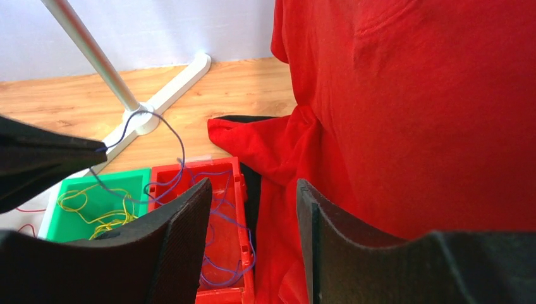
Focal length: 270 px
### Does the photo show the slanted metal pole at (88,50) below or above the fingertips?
above

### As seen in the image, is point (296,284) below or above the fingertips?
below

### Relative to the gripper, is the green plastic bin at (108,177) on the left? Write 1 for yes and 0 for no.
1

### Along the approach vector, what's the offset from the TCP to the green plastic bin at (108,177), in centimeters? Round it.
13 cm

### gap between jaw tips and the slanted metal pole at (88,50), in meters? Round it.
0.35 m

